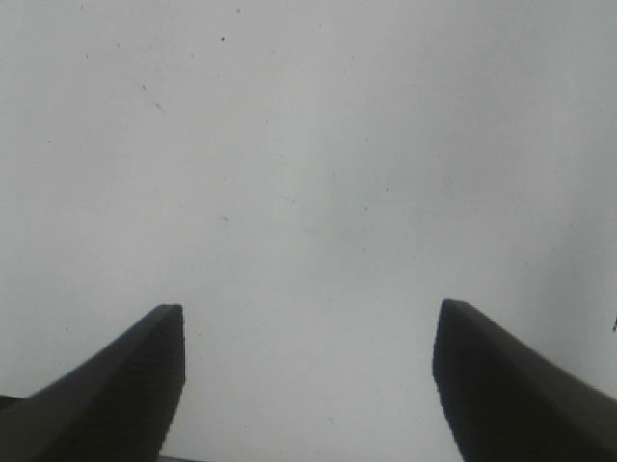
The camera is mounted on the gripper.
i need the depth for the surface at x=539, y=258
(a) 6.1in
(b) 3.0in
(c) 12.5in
c
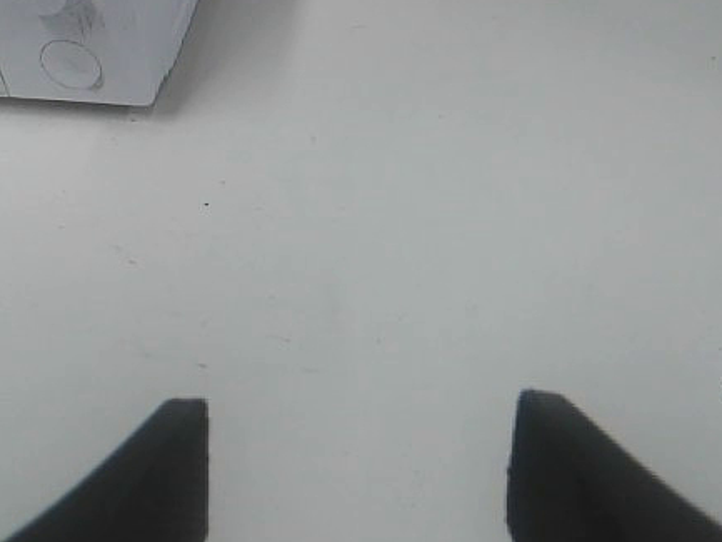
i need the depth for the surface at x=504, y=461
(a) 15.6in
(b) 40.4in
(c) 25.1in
a
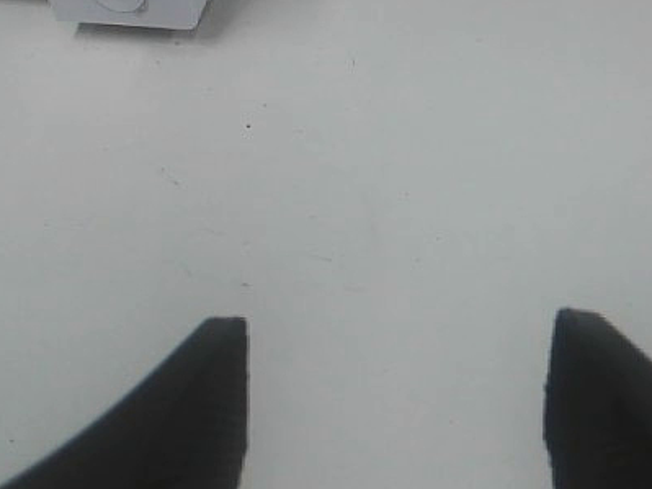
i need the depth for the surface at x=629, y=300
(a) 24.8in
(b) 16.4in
b
